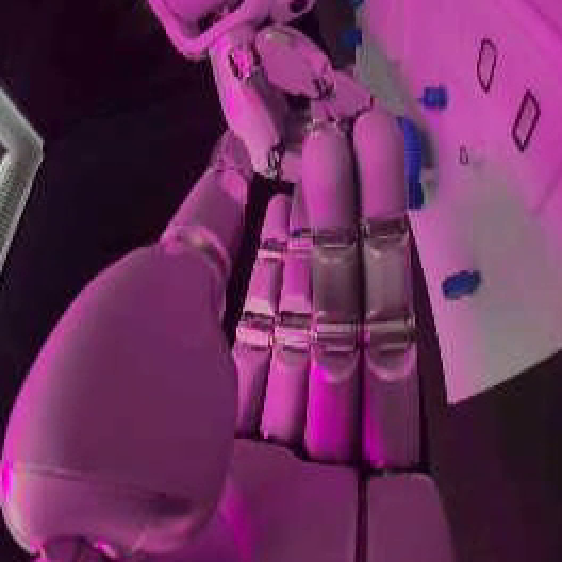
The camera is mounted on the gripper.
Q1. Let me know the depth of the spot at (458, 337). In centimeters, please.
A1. 21.8 cm.

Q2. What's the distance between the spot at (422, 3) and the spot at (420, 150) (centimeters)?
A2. 9.8 cm.

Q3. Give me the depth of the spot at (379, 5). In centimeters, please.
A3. 22.9 cm.

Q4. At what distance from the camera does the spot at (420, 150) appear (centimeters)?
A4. 23.6 cm.

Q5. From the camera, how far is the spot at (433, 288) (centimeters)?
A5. 25.8 cm.

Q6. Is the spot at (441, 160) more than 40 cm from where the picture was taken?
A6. No.

